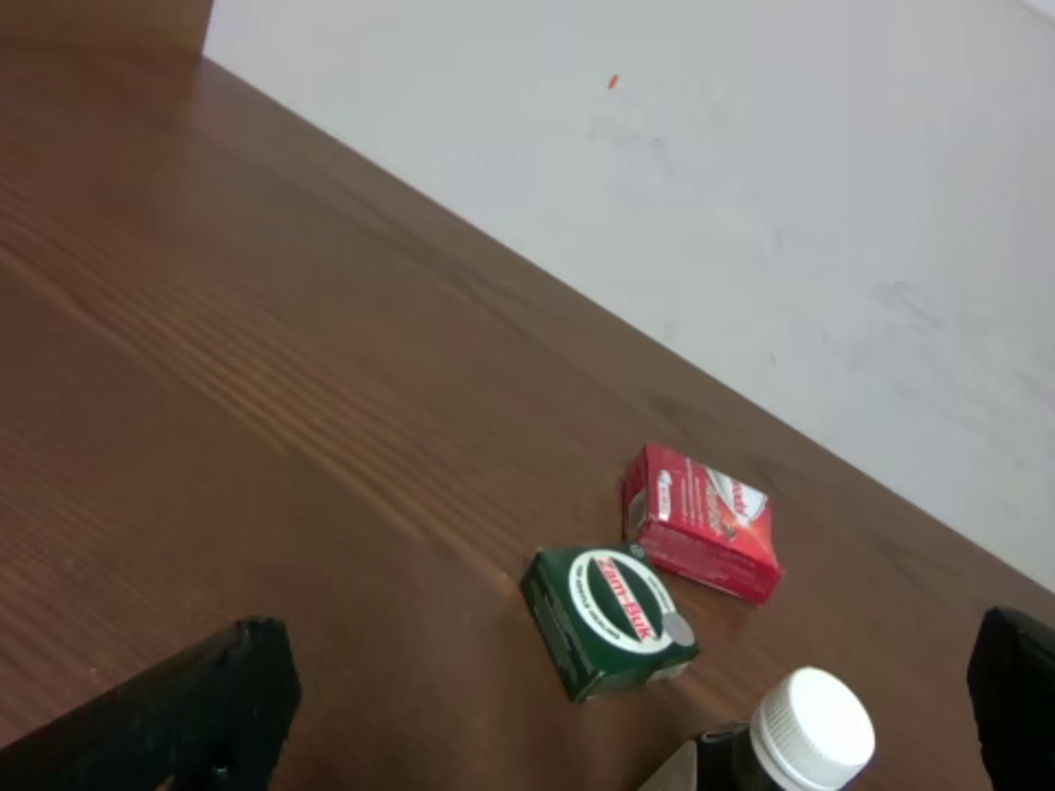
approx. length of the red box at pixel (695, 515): 9.5 centimeters
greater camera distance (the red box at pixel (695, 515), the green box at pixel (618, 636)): the red box
